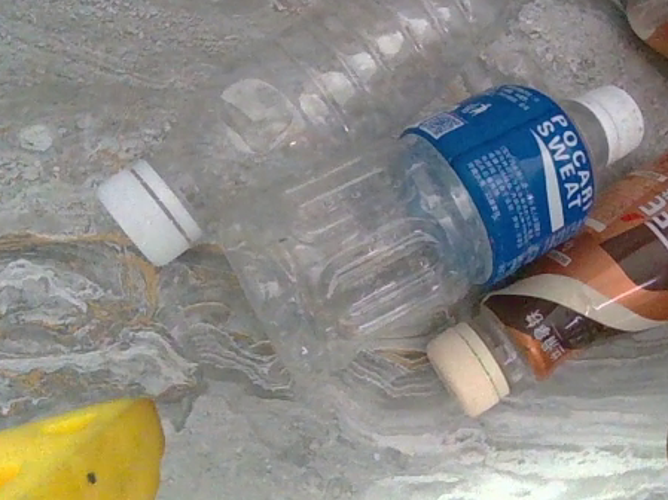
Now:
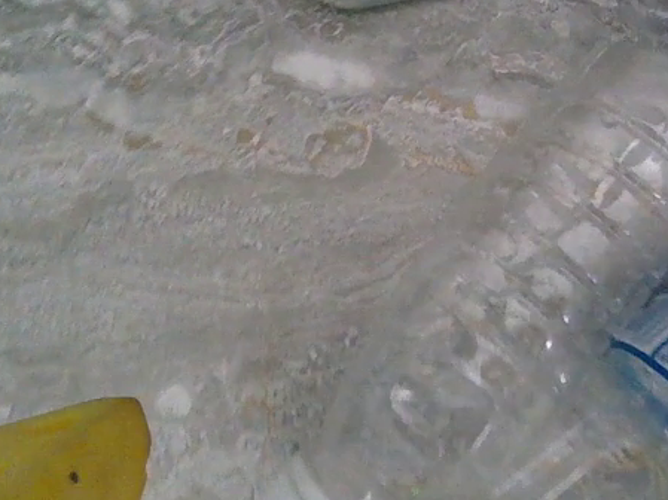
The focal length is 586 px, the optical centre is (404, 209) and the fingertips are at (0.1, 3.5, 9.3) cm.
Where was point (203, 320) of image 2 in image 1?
[78, 80]
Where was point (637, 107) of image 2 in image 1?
out of view
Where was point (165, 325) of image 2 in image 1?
[43, 76]
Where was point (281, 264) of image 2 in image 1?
[155, 54]
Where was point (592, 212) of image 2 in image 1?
[398, 24]
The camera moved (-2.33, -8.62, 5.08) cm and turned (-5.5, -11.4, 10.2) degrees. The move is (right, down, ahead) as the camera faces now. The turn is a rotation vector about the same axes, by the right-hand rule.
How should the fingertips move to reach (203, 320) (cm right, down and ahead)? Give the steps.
Same point in image 1: (78, 80)
Lens distortion: small
Corrected for the turn = (78, 80) rotated by (5.5, 11.4, -10.2) degrees = (191, 80)
Disparity in y = 80 − 320 = -240 px
Pixels from centre = 80 − 209 = -129 px
Depth = (focal length × move down − pixels from centre × move ahead) / disparity = (586 × (-8.62) − (-129) × 5.08) / (-240) = (-5051.32 − (-655.32)) / (-240) = -4396 / (-240) = 18.3 cm
Right of the camera = (x − centre x) × depth / focal length = (203 − 404) × 18.3 / 586 = -6.3 cm
Down from the camera = (y − centre y) × depth / focal length = (320 − 209) × 18.3 / 586 = 3.5 cm
Offset = (right, down, depth) − fingertips = (-6.3, 3.5, 18.3) − (0.1, 3.5, 9.3) = (-6.4, 0.0, 9.0) cm
Would closing now pinch that exact spot? no
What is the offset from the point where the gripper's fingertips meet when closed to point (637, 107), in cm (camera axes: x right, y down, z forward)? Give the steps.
Same point in image 1: out of view, so can't triangulate
Estimated depth ≈ 14.7 cm
Right of the camera = (x − centre x) × depth / focal length = (637 − 404) × 14.7 / 586 = 5.8 cm
Down from the camera = (y − centre y) × depth / focal length = (107 − 209) × 14.7 / 586 = -2.6 cm
Offset = (right, down, depth) − fingertips = (5.8, -2.6, 14.7) − (0.1, 3.5, 9.3) = (5.7, -6.1, 5.4) cm
Would closing now pinch that exact spot? no
